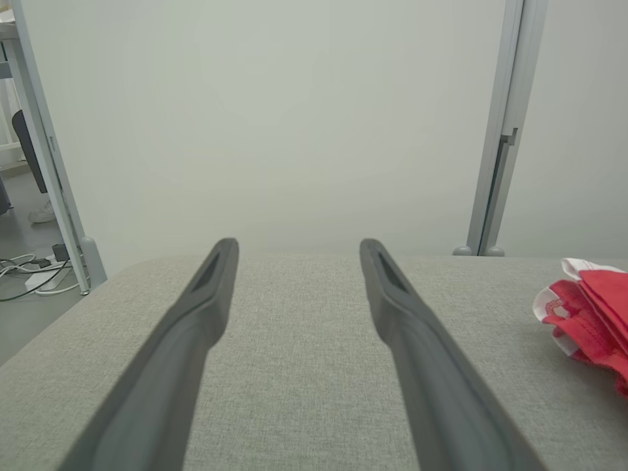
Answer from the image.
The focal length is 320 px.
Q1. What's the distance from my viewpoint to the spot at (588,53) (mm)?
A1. 561 mm

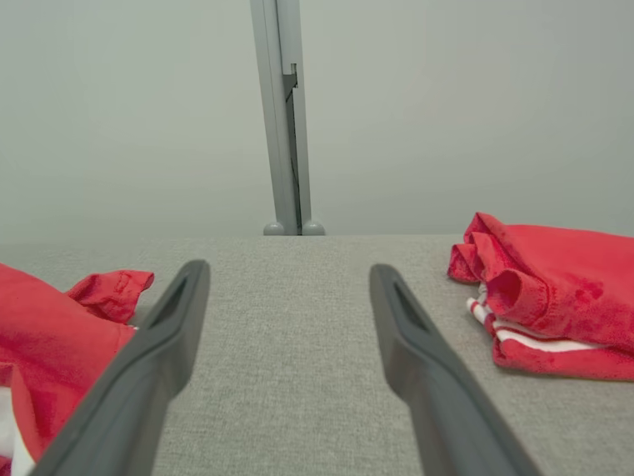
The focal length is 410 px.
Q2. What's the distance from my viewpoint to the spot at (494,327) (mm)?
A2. 253 mm

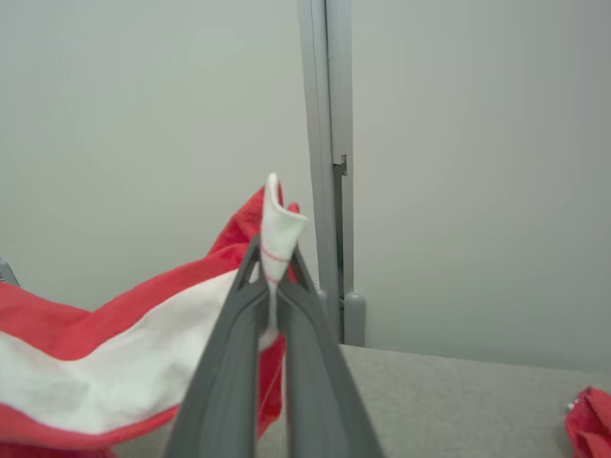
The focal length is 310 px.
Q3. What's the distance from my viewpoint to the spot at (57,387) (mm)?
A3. 95 mm

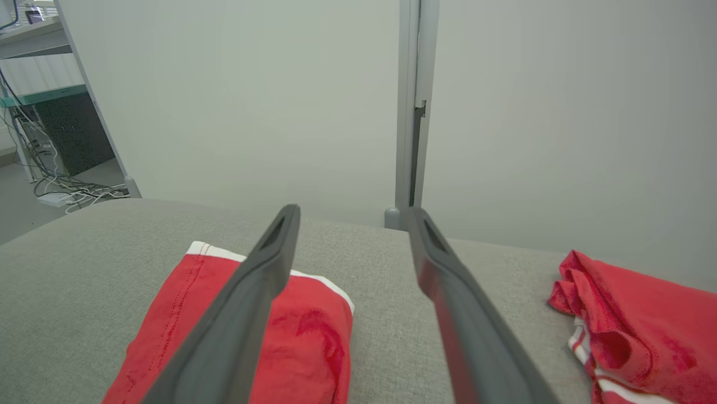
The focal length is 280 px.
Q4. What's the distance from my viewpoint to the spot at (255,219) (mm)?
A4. 451 mm

